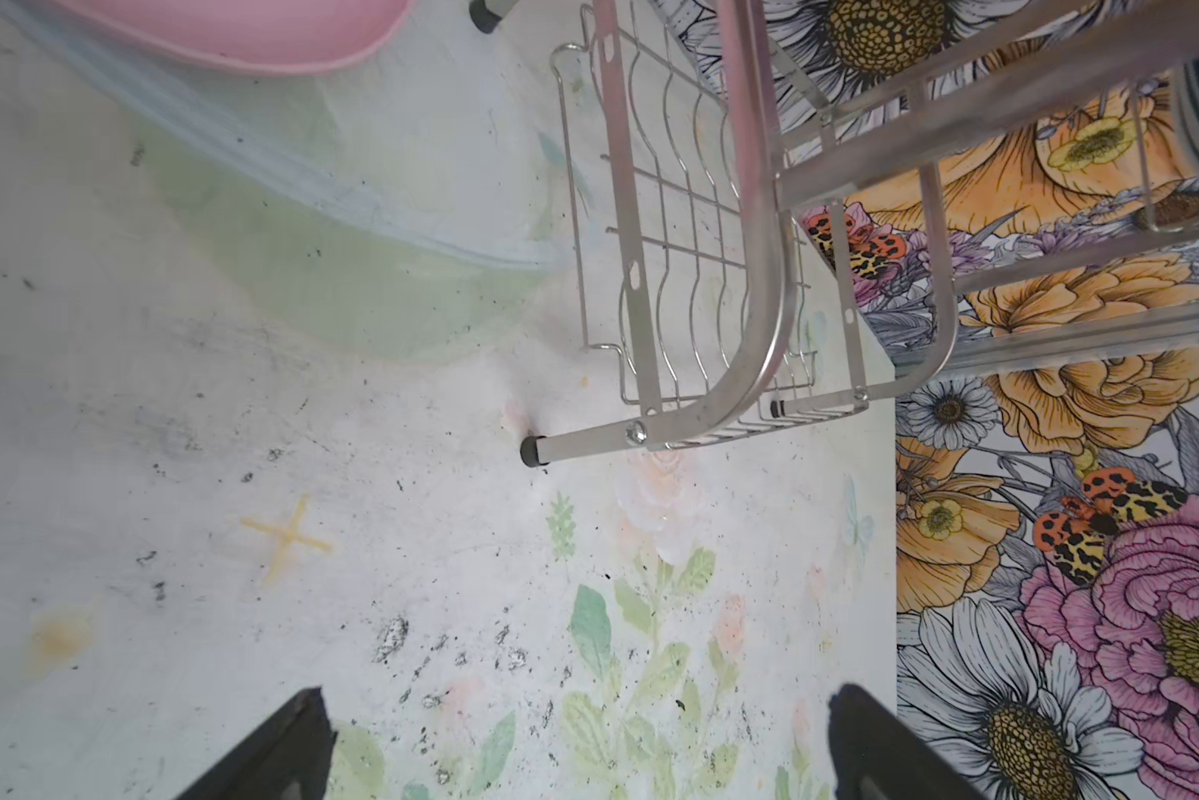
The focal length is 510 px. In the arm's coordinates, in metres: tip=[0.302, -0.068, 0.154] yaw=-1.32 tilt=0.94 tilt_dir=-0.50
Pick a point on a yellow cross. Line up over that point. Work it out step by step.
Yellow cross: at (285, 535)
Going straight down, the gripper lands at: (320, 619)
Gap right in the picture: about -0.015 m
Gap up in the picture: about 0.030 m
Picture right, in the arm's axes = (cos(yaw), sin(yaw)) = (cos(-1.32), sin(-1.32)) = (0.248, -0.969)
Picture up, in the arm's axes = (-sin(yaw), cos(yaw)) = (0.969, 0.248)
Move = gap right * picture right + gap up * picture up = -0.015 * (0.248, -0.969) + 0.030 * (0.969, 0.248) = (0.025, 0.022) m
Goal = tip + move = (0.302, -0.068) + (0.025, 0.022) = (0.327, -0.046) m
Length of the move = sqrt(0.025^2 + 0.022^2) = 0.033 m
Lined up to begin with (within 0.02 m)? 0.033 >= 0.02, so no
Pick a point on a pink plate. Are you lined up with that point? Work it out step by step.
Pink plate: at (265, 33)
Going straight down, the gripper lands at: (320, 619)
Gap right in the picture: about -0.039 m
Gap up in the picture: about 0.214 m
Picture right, in the arm's axes = (cos(yaw), sin(yaw)) = (cos(-1.32), sin(-1.32)) = (0.248, -0.969)
Picture up, in the arm's axes = (-sin(yaw), cos(yaw)) = (0.969, 0.248)
Move = gap right * picture right + gap up * picture up = -0.039 * (0.248, -0.969) + 0.214 * (0.969, 0.248) = (0.198, 0.091) m
Goal = tip + move = (0.302, -0.068) + (0.198, 0.091) = (0.500, 0.023) m
Length of the move = sqrt(0.198^2 + 0.091^2) = 0.218 m
Lined up (within 0.02 m)? 0.218 >= 0.02, so no
